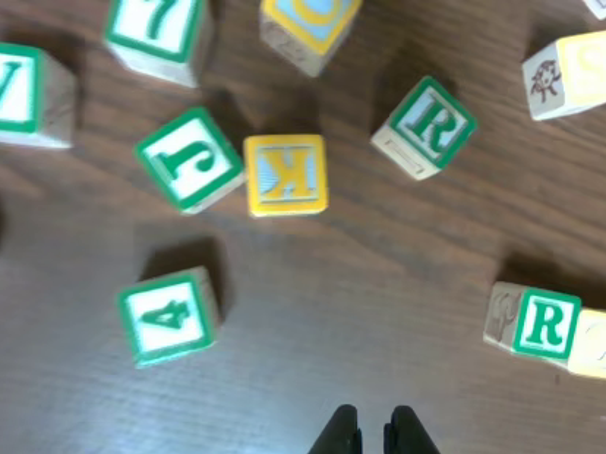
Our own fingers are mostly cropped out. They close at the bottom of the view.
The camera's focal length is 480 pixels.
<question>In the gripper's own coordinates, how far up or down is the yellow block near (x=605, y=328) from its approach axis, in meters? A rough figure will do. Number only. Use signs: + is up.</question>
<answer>-0.05</answer>
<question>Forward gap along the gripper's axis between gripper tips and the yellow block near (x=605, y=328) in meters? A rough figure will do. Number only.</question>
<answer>0.11</answer>
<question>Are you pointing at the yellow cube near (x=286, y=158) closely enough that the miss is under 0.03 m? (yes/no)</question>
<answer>no</answer>
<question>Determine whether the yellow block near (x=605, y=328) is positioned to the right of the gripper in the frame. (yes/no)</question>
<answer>yes</answer>
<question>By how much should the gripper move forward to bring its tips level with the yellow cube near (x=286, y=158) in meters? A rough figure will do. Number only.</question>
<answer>0.12</answer>
